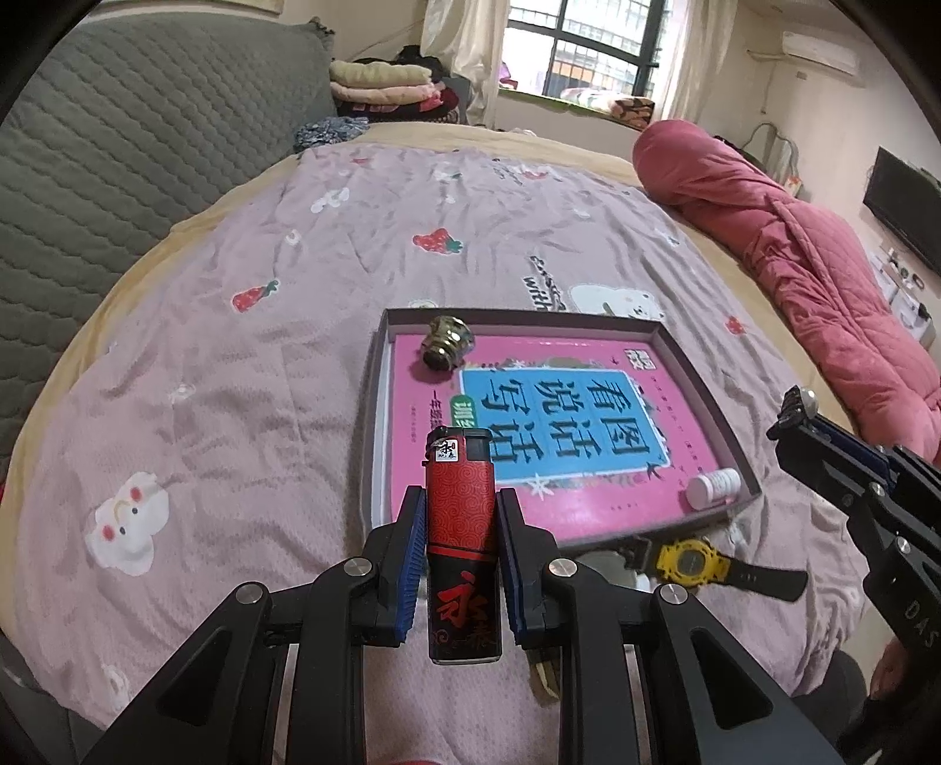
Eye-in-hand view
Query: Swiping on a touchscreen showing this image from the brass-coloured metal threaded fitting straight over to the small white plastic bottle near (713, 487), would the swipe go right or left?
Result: right
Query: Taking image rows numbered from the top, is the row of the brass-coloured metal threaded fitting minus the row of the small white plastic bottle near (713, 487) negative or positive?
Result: negative
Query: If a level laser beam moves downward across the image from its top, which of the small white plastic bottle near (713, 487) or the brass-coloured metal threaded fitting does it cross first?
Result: the brass-coloured metal threaded fitting
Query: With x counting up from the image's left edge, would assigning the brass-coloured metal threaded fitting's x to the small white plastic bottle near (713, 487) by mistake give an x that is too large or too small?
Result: too small
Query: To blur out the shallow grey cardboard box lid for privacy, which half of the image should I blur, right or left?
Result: right
